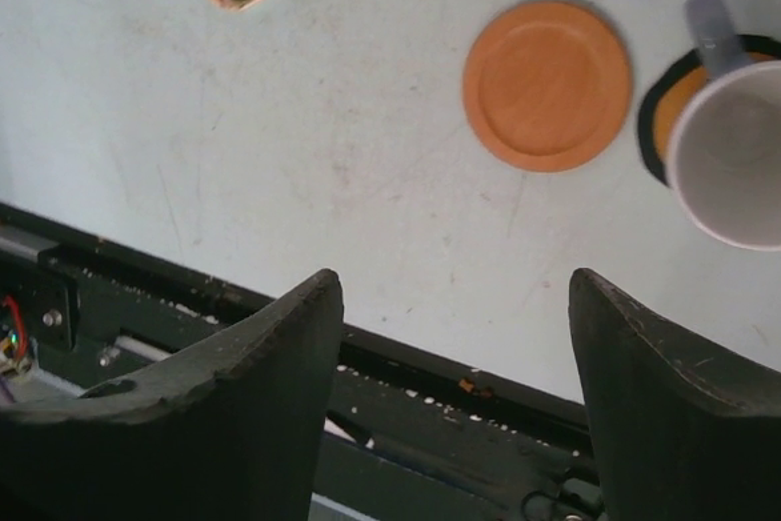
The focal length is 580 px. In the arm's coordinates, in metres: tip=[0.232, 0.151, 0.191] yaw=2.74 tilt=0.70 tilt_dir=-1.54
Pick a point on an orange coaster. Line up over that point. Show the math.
Orange coaster: pixel (547, 76)
Spot straight below the gripper: (565, 159)
Offset right in the image ≈ -0.011 m
Offset up in the image ≈ 0.044 m
Image right, in the arm's axes = (cos(yaw), sin(yaw)) = (cos(2.74), sin(2.74)) = (-0.920, 0.391)
Image up, in the arm's axes = (-sin(yaw), cos(yaw)) = (-0.391, -0.920)
Move = offset right * image right + offset up * image up = -0.011 * (-0.920, 0.391) + 0.044 * (-0.391, -0.920) = (-0.007, -0.045) m
Target = tip + move = (0.232, 0.151) + (-0.007, -0.045) = (0.225, 0.106) m
Length of the move = sqrt((-0.007)^2 + (-0.045)^2) = 0.046 m
Lined up before the move (within 0.02 m)? 0.046 >= 0.02, so no
